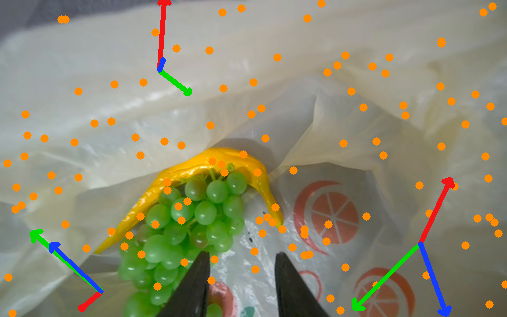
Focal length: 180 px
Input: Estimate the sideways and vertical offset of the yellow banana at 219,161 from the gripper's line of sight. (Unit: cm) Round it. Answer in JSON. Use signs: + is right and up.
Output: {"right_cm": -2, "up_cm": 2}
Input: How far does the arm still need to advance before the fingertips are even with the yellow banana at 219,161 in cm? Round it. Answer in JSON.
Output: {"result_cm": 8}
